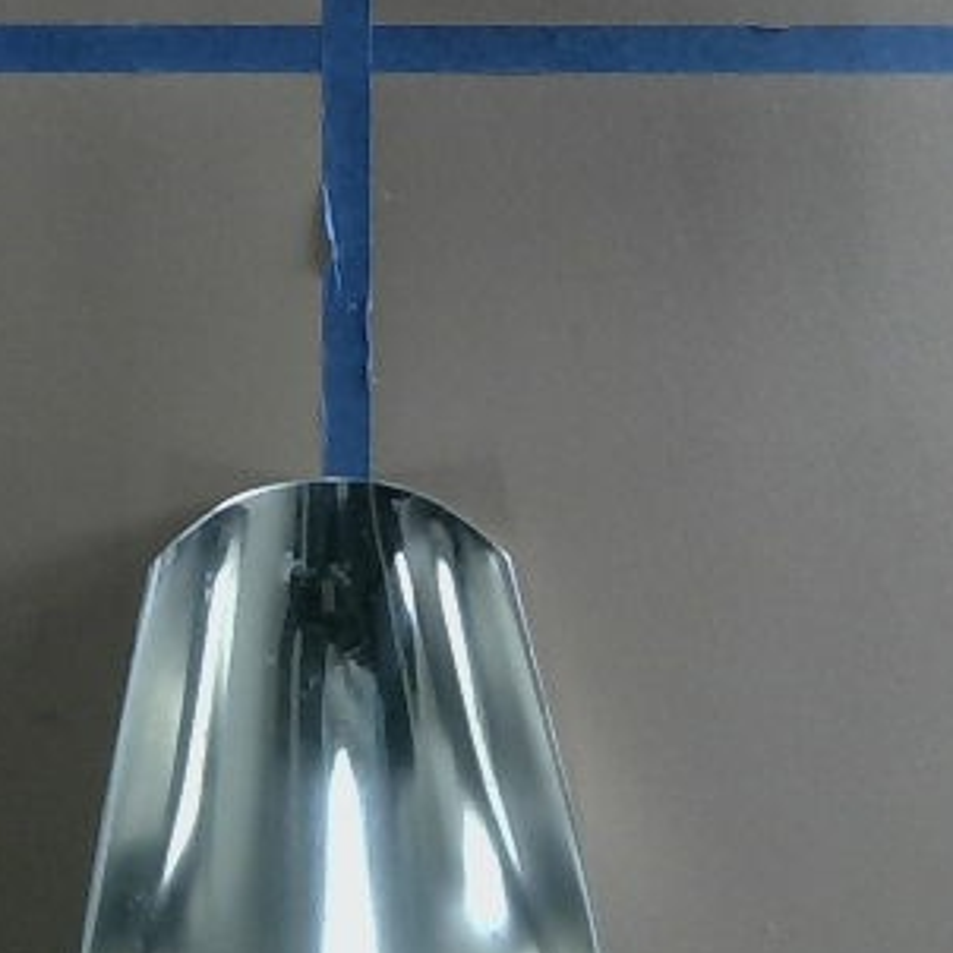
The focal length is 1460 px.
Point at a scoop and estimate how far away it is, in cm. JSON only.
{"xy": [342, 932], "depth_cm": 27.7}
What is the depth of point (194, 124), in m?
0.301
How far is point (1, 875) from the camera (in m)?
0.303
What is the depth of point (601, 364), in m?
0.305
